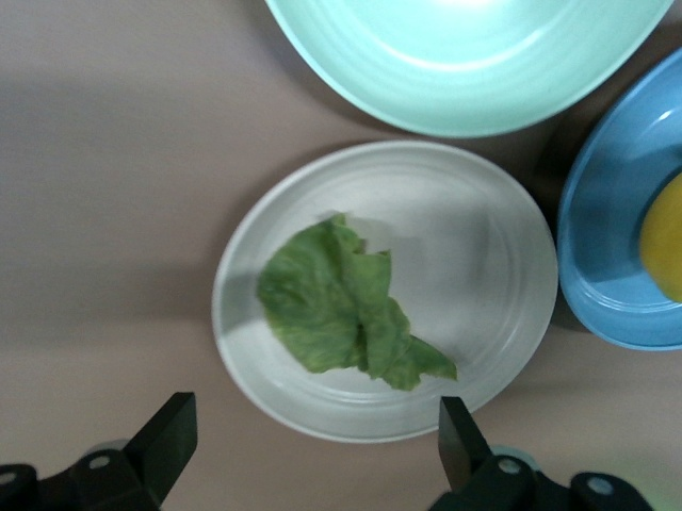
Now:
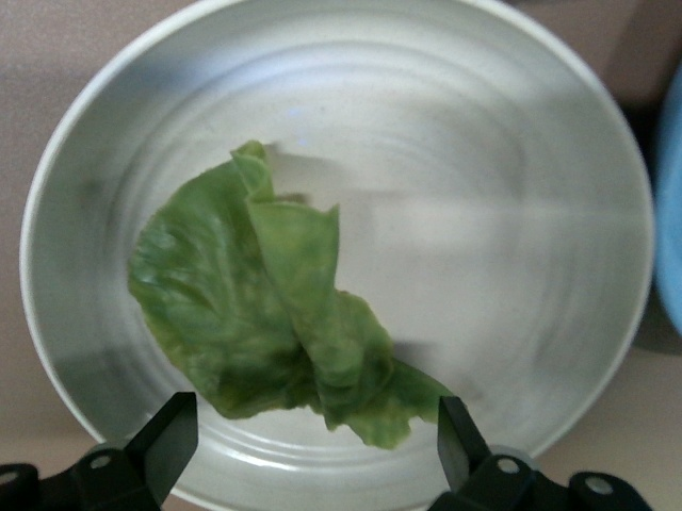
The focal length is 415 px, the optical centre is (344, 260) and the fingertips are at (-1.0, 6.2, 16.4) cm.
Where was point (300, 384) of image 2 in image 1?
[356, 351]
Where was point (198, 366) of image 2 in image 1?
[294, 340]
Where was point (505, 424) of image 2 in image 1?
[478, 374]
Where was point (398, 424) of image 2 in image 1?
[413, 376]
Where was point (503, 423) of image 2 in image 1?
[476, 372]
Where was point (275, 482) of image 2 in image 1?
[335, 415]
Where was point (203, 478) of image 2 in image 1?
[292, 412]
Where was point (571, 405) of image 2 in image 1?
[517, 361]
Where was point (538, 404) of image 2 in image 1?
[498, 361]
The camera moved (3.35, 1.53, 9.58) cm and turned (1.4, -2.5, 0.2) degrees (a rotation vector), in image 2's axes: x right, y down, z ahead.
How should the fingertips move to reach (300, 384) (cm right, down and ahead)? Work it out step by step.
In image 1: (356, 351)
Lens distortion: small
Without the rotation = (356, 351) rotated by (-1.4, 2.5, -0.2) degrees = (375, 362)
Shift in x = 375 - 300 = 75 px
Pixels from centre = 375 - 344 = 31 px
Depth = (focal length * move right - pixels from centre * move ahead) / shift = (415 * 3.35 - 31 * 9.58) / 75 = (1390.25 - 296.98) / 75 = 1093.27 / 75 = 14.6 cm
Right of the camera = (x - centre x) * depth / focal length = (300 - 344) * 14.6 / 415 = -1.5 cm
Down from the camera = (y - centre y) * depth / focal length = (384 - 260) * 14.6 / 415 = 4.4 cm
Offset = (right, down, depth) - fingertips = (-1.5, 4.4, 14.6) - (-1.0, 6.2, 16.4) = (-0.5, -1.8, -1.8) cm
Is that point where the fingertips would close? no
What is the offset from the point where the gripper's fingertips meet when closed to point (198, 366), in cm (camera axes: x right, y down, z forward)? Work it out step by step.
In image 1: (294, 340)
Lens distortion: small
Without the rotation = (294, 340) rotated by (-1.4, 2.5, -0.2) degrees = (312, 350)
Shift in x = 312 - 198 = 114 px
Pixels from centre = 312 - 344 = -32 px
Depth = (focal length * move right - pixels from centre * move ahead) / shift = (415 * 3.35 - (-32) * 9.58) / 114 = (1390.25 - (-306.56)) / 114 = 1696.81 / 114 = 14.9 cm
Right of the camera = (x - centre x) * depth / focal length = (198 - 344) * 14.9 / 415 = -5.2 cm
Down from the camera = (y - centre y) * depth / focal length = (366 - 260) * 14.9 / 415 = 3.8 cm
Offset = (right, down, depth) - fingertips = (-5.2, 3.8, 14.9) - (-1.0, 6.2, 16.4) = (-4.2, -2.4, -1.5) cm
Is that point where the fingertips would close? no
